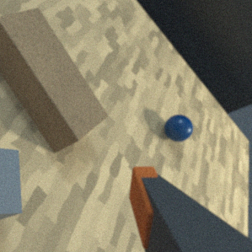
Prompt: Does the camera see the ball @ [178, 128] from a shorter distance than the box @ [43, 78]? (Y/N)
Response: N

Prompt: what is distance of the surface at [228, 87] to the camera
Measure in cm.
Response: The depth is 84.5 centimetres.

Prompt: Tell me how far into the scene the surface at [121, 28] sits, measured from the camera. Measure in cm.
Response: I'd say 51.3 centimetres.

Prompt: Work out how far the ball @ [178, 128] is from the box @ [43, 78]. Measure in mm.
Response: Looks like 244 millimetres.

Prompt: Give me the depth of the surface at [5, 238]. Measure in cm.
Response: It's roughly 23.8 centimetres from the lens.

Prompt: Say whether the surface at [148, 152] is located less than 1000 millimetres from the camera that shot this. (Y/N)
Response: Y

